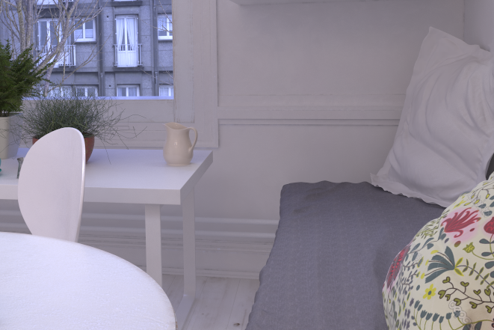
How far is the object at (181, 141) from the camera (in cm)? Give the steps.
Edges: (177, 122), (177, 166)
Actual size ≈ 16.3 cm
Apparent size = 166 − 122 = 44 px
Focal length ≈ 660 px
Depth = focal length × actual size / apparent size = 660 × 16.3 / 44 = 244.5 cm
